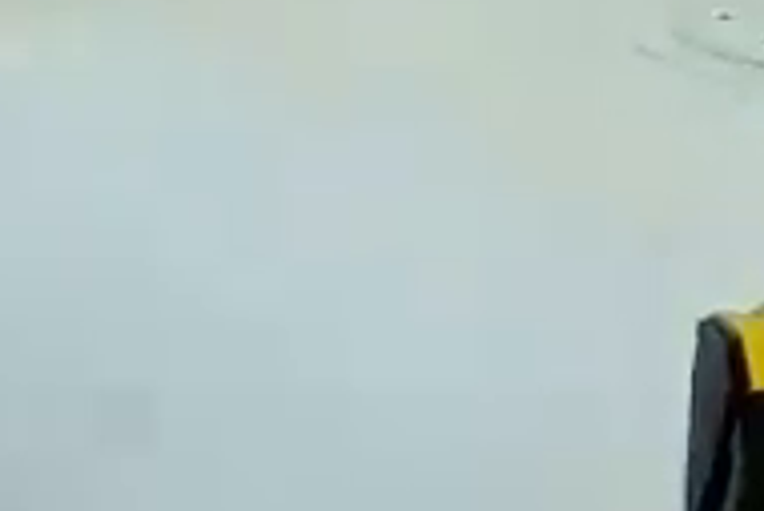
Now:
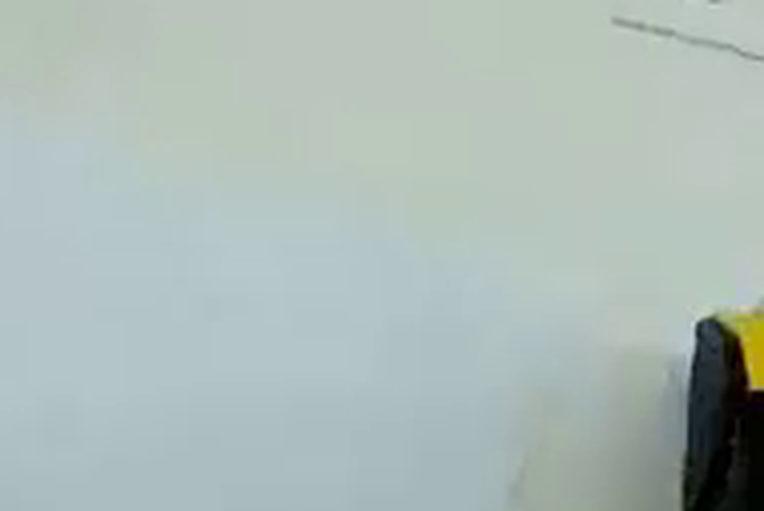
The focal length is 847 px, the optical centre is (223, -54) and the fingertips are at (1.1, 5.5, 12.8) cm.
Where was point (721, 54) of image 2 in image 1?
[727, 77]
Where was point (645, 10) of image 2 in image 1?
[675, 30]
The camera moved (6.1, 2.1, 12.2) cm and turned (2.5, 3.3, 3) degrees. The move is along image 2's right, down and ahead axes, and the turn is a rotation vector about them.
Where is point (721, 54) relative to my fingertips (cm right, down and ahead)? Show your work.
In image 1: (727, 77)
Lens distortion: too large to triangulate
Estimated depth ≈ 22.4 cm
Right of the camera ≈ 15.1 cm
Down from the camera ≈ 3.3 cm
From the fingertips = (right, down, depth) − fingertips = (15.1, 3.3, 22.4) − (1.1, 5.5, 12.8) = (14.0, -2.2, 9.6) cm
If I closed now, would that point be between the fingertips? no
